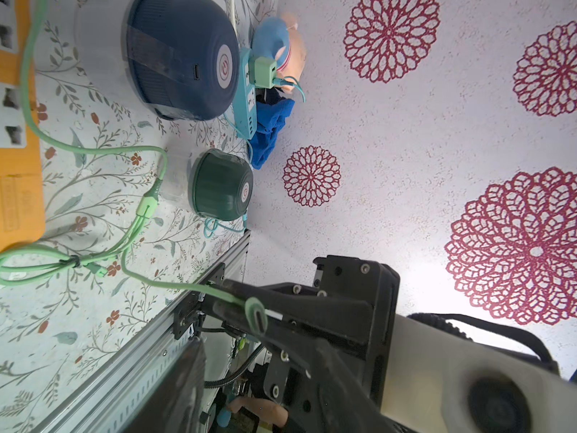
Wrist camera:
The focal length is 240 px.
1. Is the spot at pixel 370,74 nearer the camera than the navy blue grinder located at 178,56, or is it the reverse?
The navy blue grinder located at 178,56
2. distance camera the dark green grinder located at 220,184
28.4 centimeters
3. Is it the spot at pixel 247,361 or the spot at pixel 129,55 that's farther from the camera?
The spot at pixel 247,361
4. Estimate the distance between the camera and the spot at pixel 82,101.
18.4 centimeters
5. Between the navy blue grinder located at 178,56 and the dark green grinder located at 220,184, what's the distance?
14.3 centimeters
6. So how far is the spot at pixel 370,74 from the spot at pixel 82,101?
65.0 centimeters
